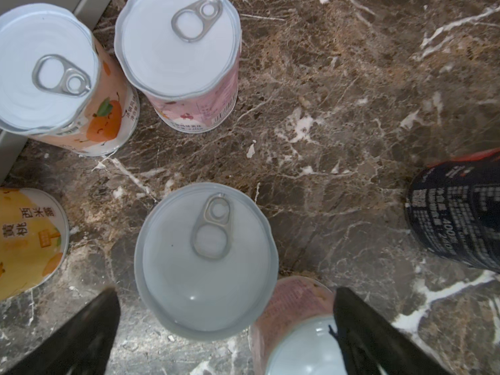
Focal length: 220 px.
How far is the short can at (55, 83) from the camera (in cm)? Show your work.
True size ≈ 7.0 cm
Endpoints: (38, 140), (76, 19)
Size in the image = √((76 − 38)² + (140 − 19)²) = 127 px
Depth = focal length × true size ÷ size in the image = 220 × 7.0 ÷ 127 = 12.1 cm
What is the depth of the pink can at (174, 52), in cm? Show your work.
True size ≈ 7.3 cm
Endpoints: (115, 49), (239, 57)
Size in the image = √((239 − 115)² + (57 − 49)²) = 124 px
Depth = focal length × true size ÷ size in the image = 220 × 7.3 ÷ 124 = 13.0 cm
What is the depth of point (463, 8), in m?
0.198
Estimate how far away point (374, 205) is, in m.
0.179
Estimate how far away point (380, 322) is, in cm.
7.1
